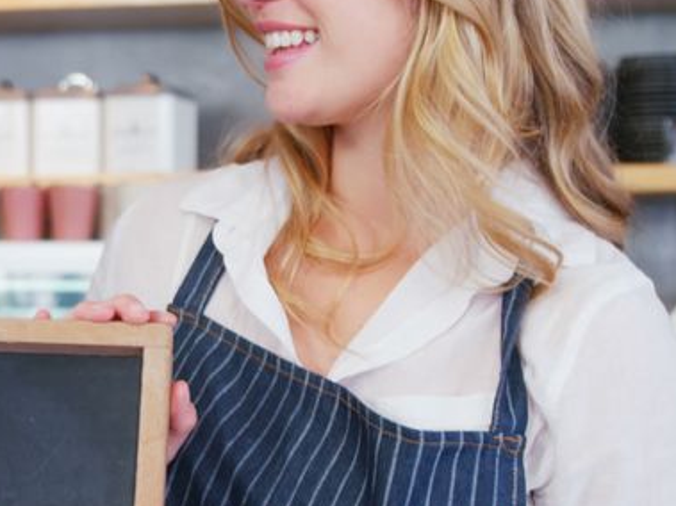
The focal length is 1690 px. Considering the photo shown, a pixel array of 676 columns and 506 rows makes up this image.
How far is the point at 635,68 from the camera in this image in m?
3.57

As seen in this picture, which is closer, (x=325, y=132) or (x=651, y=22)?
(x=325, y=132)

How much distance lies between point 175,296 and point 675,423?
429 millimetres

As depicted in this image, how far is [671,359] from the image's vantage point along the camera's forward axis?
131 centimetres

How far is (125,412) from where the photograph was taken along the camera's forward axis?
115cm

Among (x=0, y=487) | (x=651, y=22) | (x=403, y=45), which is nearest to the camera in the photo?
(x=0, y=487)

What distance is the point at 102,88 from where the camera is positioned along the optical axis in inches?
163

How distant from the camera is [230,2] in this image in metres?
1.58

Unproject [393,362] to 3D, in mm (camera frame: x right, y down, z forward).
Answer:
(43, 87, 1347)

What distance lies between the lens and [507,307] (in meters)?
1.32

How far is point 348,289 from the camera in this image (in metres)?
1.44

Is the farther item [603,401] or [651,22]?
[651,22]

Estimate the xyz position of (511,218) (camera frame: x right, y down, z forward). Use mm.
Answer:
(134, -27, 1332)

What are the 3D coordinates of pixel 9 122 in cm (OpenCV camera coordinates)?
(-75, -30, 380)

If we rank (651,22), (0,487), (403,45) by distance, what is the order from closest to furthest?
1. (0,487)
2. (403,45)
3. (651,22)

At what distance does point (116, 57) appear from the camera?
4.19 meters

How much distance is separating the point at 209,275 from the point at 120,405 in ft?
0.99

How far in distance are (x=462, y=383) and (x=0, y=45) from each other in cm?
312

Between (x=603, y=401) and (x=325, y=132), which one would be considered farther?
(x=325, y=132)

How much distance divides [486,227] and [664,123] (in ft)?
7.55

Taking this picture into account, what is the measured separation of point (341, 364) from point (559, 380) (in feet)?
0.59

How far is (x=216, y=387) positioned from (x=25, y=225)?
8.22ft

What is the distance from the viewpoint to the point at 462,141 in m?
1.36
